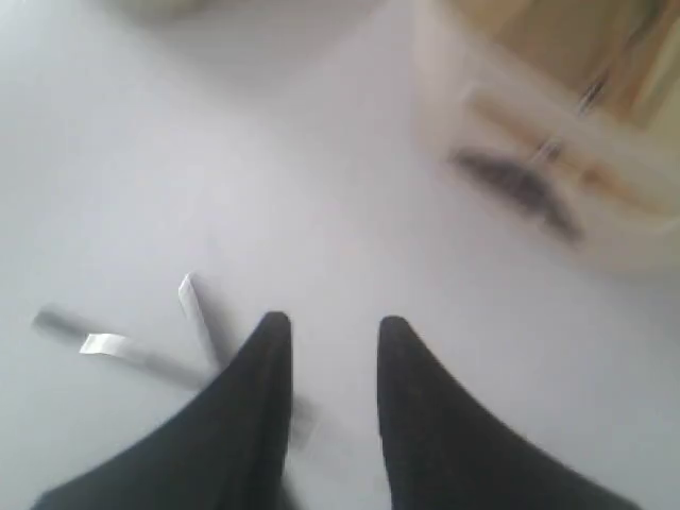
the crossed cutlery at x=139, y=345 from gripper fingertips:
7.5 inches
